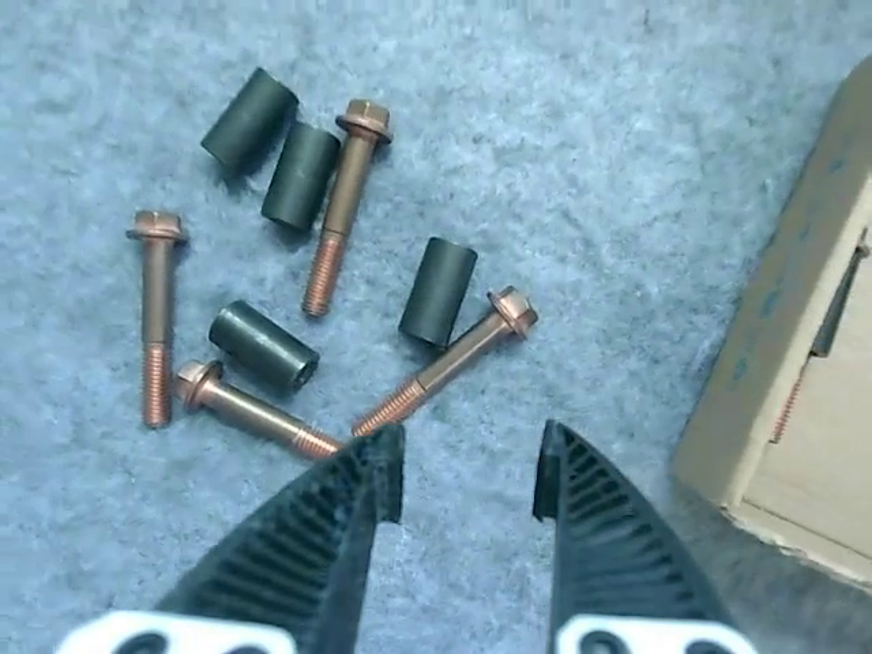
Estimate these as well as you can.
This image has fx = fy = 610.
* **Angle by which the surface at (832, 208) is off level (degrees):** 90
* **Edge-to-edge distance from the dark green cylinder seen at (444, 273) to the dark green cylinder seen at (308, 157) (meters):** 0.039
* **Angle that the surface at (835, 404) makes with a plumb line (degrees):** 89
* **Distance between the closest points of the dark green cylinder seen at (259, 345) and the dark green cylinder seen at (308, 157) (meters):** 0.029
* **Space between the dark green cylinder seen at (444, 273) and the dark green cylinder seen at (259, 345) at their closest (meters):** 0.030
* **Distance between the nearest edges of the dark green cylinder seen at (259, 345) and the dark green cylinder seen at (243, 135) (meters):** 0.043
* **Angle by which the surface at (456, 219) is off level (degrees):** 0
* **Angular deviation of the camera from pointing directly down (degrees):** 6
